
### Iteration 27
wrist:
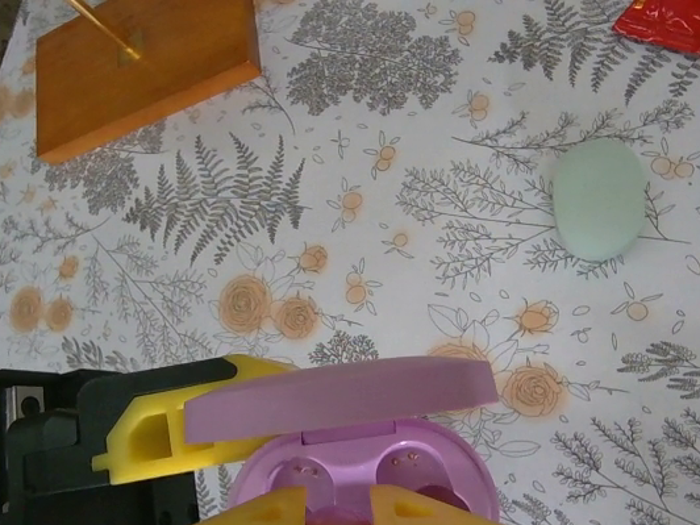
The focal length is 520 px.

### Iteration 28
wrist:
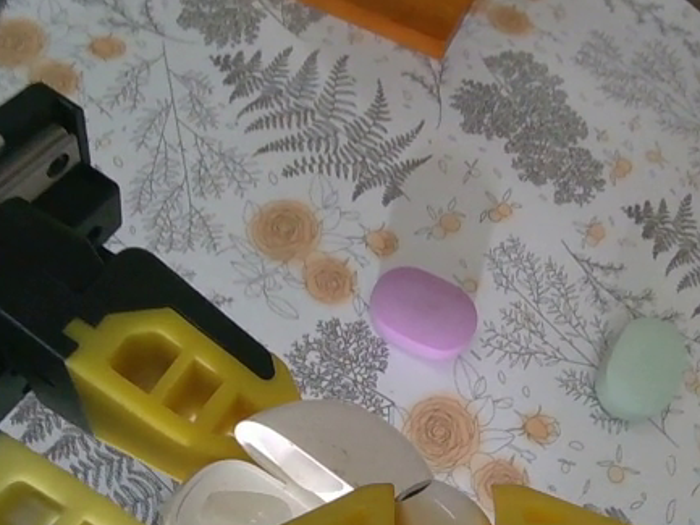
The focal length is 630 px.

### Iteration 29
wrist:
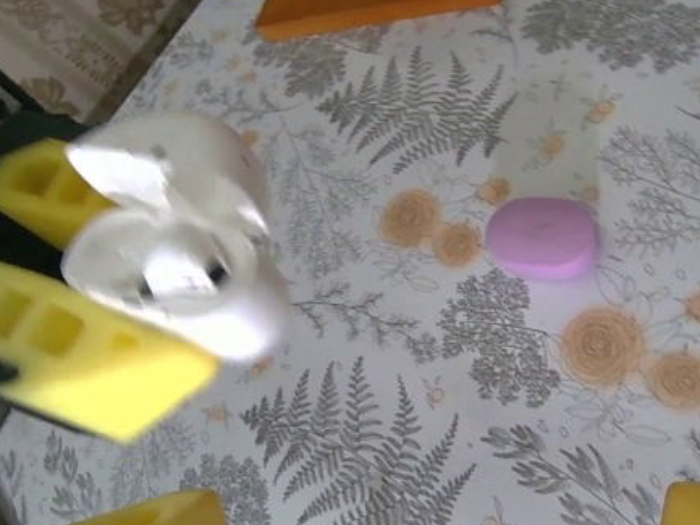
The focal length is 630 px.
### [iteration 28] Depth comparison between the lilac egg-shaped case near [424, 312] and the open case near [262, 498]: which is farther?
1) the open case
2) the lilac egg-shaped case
2)

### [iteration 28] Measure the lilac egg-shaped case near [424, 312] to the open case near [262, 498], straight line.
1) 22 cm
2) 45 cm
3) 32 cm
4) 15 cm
1)

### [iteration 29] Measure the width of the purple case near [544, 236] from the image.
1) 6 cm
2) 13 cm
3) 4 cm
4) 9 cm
1)

